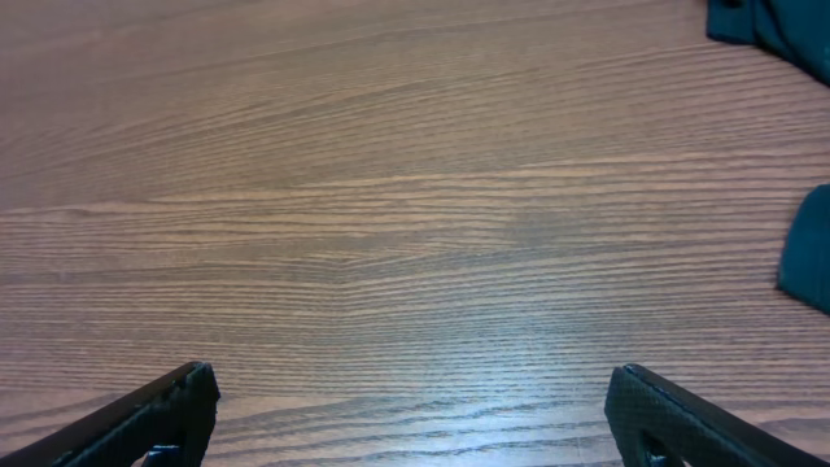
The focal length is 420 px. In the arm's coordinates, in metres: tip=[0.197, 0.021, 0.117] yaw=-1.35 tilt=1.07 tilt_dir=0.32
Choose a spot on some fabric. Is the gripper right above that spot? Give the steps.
Fabric: at (776, 25)
Where the gripper would land: (457, 466)
Error right in the image ≈ 0.257 m
Error up in the image ≈ 0.285 m
Image right, in the arm's axes = (cos(yaw), sin(yaw)) = (cos(-1.35), sin(-1.35)) = (0.219, -0.976)
Image up, in the arm's axes = (-sin(yaw), cos(yaw)) = (0.976, 0.219)
Move = error right * image right + error up * image up = 0.257 * (0.219, -0.976) + 0.285 * (0.976, 0.219) = (0.334, -0.188) m
New position = tip + move = (0.197, 0.021) + (0.334, -0.188) = (0.531, -0.167) m
Length of the move = sqrt(0.334^2 + (-0.188)^2) = 0.383 m
Lined up (within 0.02 m)? 0.383 >= 0.02, so no
